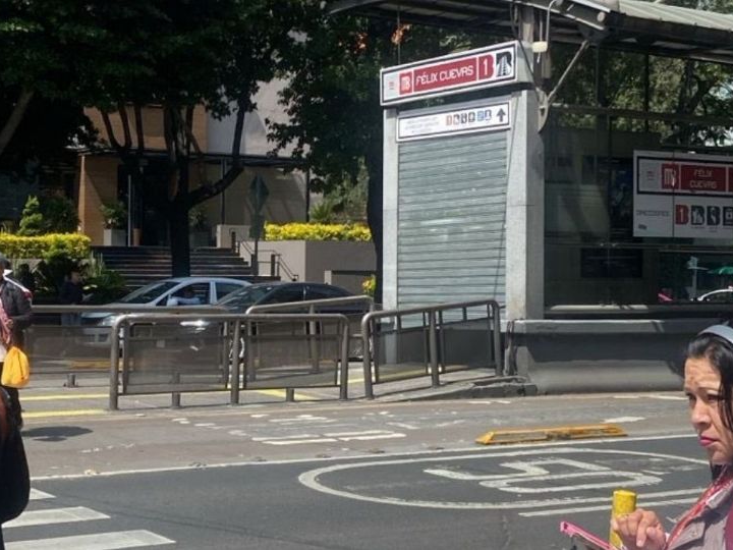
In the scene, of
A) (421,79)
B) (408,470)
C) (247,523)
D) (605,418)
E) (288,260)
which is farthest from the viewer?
(288,260)

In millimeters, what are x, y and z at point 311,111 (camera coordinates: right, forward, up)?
(-1202, 29404, 3540)

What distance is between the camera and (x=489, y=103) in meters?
19.0

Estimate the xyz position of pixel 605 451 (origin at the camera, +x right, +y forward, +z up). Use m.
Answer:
(2.30, 13.11, -1.70)

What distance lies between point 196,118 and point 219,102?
48.4 ft

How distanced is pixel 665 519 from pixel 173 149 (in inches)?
985

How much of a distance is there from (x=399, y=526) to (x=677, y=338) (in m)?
11.6

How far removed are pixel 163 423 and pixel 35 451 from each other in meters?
2.30

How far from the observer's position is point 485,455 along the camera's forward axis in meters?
12.7

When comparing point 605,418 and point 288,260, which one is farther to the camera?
point 288,260

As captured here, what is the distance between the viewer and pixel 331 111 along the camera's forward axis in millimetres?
29209

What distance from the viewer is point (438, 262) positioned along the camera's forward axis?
2001cm

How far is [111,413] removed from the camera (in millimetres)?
15662

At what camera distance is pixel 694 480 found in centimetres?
1145

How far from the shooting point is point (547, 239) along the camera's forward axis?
1923cm

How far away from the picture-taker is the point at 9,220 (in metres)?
44.0

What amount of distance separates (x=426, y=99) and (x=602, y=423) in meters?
6.40

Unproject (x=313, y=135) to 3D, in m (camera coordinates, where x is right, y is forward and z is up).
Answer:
(-1.17, 29.64, 3.03)

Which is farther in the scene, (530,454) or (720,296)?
(720,296)

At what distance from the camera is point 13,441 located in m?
4.01

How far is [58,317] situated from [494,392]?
20.3ft

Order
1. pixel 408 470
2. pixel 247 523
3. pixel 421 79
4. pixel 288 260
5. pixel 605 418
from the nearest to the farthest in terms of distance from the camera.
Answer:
pixel 247 523 < pixel 408 470 < pixel 605 418 < pixel 421 79 < pixel 288 260

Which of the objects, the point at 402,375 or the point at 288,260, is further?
the point at 288,260
